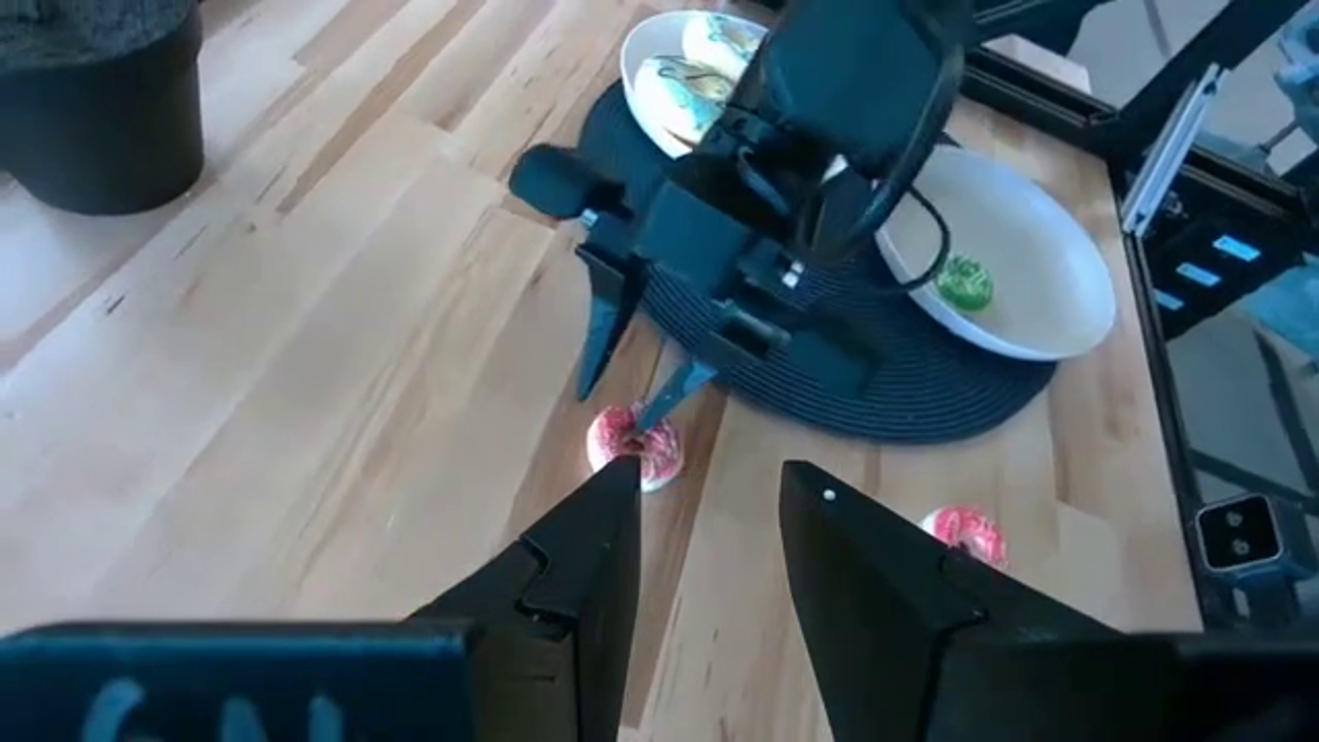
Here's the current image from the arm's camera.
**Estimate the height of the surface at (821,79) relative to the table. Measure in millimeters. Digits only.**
197

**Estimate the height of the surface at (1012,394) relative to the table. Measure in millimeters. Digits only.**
0

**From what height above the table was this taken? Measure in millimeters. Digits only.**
312

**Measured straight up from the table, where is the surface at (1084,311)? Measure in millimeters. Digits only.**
27

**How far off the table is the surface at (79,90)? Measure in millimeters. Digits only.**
85

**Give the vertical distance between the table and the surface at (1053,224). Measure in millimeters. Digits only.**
29

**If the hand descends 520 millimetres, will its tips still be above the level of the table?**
no

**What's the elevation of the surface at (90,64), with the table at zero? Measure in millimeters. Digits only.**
94

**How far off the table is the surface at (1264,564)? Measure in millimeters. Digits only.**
45

